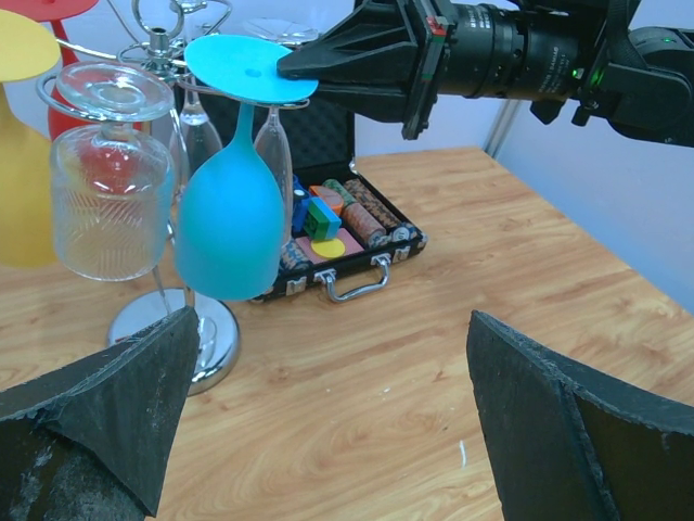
From the viewpoint of this photo, pixel (311, 307) is 62.0 centimeters away.
The distance between the lens and pixel (628, 395) is 8.5 centimeters.
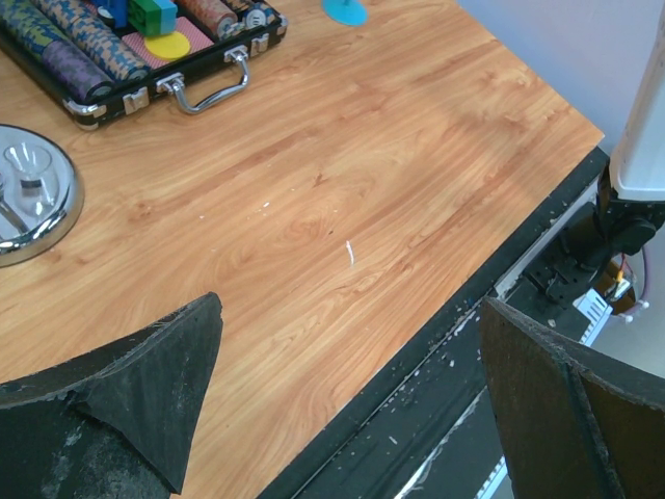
From the viewpoint of this photo, pixel (578, 197) is 66.0 centimeters away.
The distance between the lens and pixel (634, 397) is 7.0 centimeters.
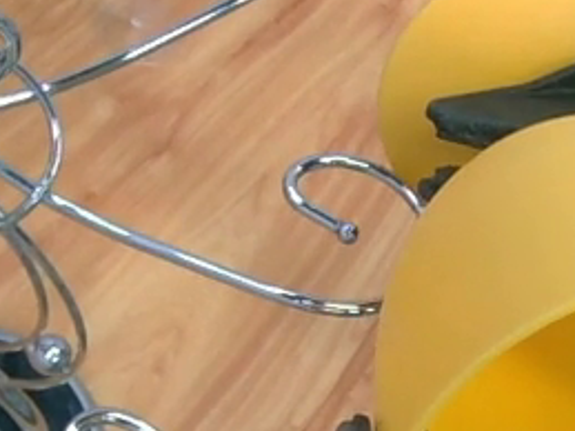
From the viewpoint of this photo, pixel (231, 265) is 62.0 centimeters away.
The distance between the lens and pixel (176, 356) is 58.0 centimeters.
